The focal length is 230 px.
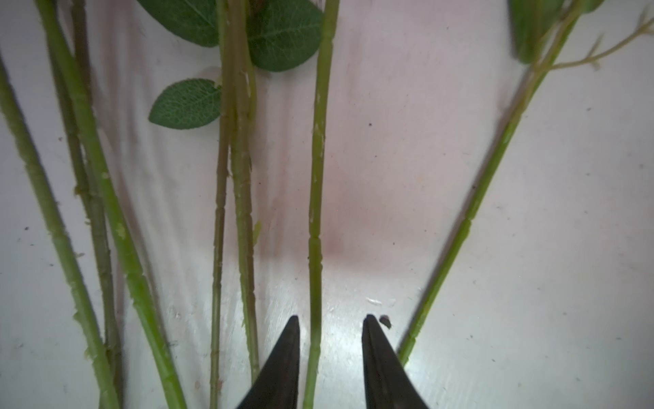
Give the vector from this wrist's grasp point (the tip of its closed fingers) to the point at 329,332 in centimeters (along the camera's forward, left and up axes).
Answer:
(3.3, -0.1, -1.8)

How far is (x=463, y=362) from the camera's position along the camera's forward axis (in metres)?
0.13

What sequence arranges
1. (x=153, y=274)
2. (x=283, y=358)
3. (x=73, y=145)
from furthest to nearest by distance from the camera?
(x=153, y=274), (x=73, y=145), (x=283, y=358)

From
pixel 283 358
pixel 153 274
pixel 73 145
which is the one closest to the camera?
pixel 283 358

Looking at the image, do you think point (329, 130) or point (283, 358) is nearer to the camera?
point (283, 358)

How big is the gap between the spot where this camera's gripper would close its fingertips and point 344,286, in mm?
32

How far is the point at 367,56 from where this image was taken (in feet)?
0.37

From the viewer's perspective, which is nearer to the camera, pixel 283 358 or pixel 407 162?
pixel 283 358

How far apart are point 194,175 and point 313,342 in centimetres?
10.5

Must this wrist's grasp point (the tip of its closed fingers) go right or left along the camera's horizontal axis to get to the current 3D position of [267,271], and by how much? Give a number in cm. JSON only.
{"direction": "left", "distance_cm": 3.3}

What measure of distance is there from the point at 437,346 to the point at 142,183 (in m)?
0.18

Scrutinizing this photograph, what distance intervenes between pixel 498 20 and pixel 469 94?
0.118 feet

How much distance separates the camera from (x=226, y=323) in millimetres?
125

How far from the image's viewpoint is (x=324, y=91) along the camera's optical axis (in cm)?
11.4

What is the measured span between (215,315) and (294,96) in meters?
0.12

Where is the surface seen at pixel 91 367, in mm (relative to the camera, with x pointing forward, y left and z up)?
(124, 129, -85)

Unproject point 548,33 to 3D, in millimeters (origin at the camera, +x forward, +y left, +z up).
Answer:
(107, -103, 74)

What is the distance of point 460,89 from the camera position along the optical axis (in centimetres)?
11.7

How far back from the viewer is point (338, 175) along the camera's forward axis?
0.391 ft

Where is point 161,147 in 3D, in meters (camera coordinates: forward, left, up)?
(0.114, 0.084, 0.025)

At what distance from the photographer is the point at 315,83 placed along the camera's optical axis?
114mm

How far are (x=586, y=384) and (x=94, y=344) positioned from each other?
27.6 centimetres

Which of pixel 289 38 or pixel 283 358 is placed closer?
pixel 283 358

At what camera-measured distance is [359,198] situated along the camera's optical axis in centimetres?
12.1

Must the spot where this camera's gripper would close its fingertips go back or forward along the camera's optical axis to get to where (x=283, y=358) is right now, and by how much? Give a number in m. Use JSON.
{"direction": "back", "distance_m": 0.025}

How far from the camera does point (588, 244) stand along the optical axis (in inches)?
5.05
